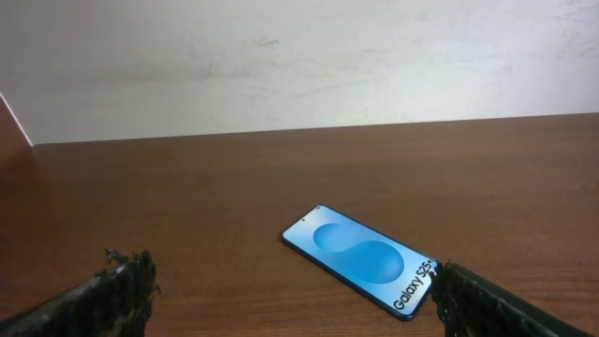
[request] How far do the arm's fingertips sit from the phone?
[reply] 23.1 cm
